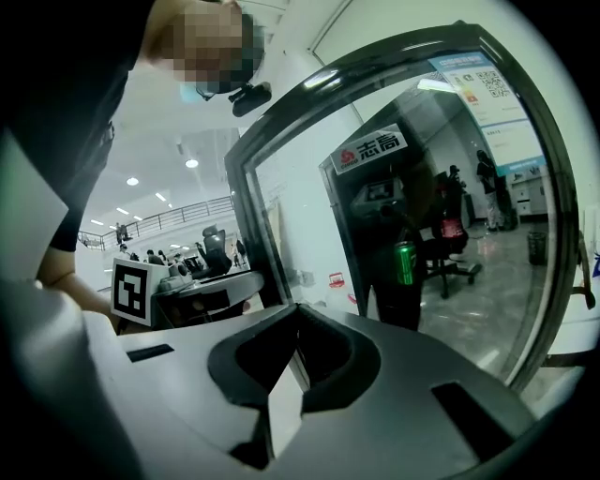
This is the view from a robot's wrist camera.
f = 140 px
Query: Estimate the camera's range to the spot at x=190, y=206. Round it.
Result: 232 inches
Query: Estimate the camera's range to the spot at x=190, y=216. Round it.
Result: 235 inches
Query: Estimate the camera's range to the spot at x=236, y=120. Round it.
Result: 63 inches
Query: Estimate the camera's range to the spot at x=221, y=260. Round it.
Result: 77 inches
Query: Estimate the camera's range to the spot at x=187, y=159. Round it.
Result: 183 inches
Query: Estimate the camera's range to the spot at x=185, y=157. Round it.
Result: 174 inches
